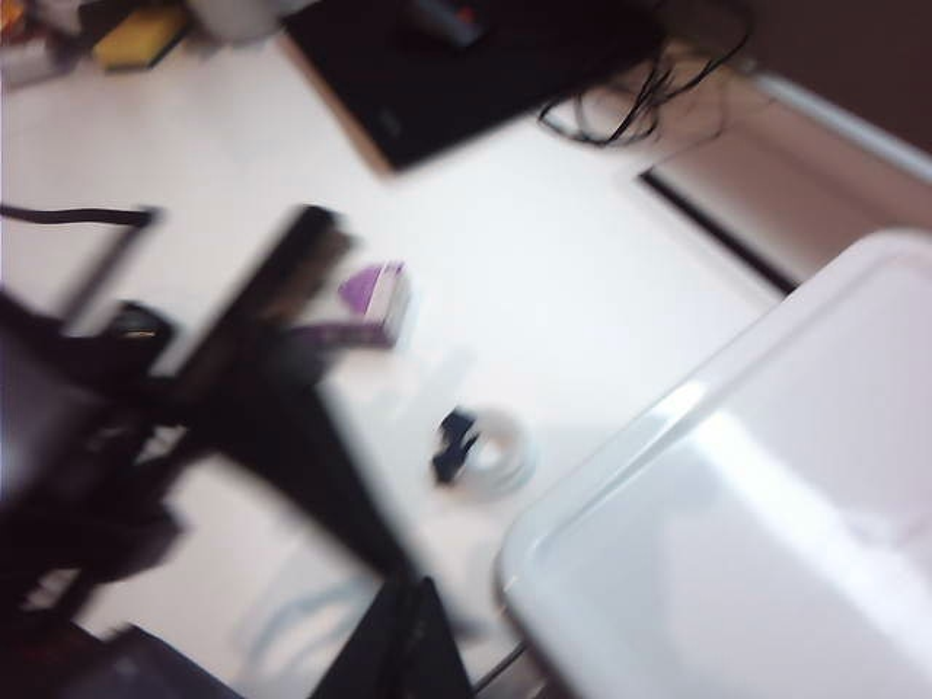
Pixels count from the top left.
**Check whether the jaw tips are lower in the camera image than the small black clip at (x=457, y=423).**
yes

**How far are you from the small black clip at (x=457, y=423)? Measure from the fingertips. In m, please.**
0.275 m

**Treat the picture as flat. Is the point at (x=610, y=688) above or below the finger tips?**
below

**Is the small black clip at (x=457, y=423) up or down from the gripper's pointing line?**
down

